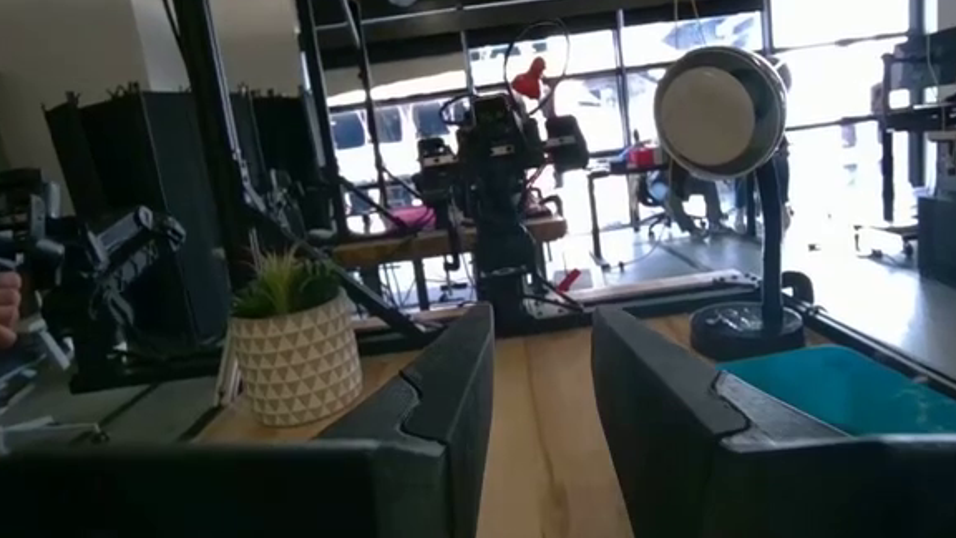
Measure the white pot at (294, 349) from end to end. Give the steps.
Actual size ≈ 12.0 cm
Opposite edges: (288, 315), (311, 420)
Size in pixels = √((311 − 288)² + (420 − 315)²) = 107 px
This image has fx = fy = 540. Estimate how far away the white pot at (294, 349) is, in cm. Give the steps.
Depth = focal length × actual size ÷ size in pixels = 540 × 12.0 ÷ 107 = 60.6 cm
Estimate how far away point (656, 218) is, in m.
4.77
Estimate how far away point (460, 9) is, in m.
4.75
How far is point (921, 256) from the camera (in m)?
3.38
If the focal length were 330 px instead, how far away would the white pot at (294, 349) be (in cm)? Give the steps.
Depth = focal length × actual size ÷ size in pixels = 330 × 12.0 ÷ 107 = 37.0 cm
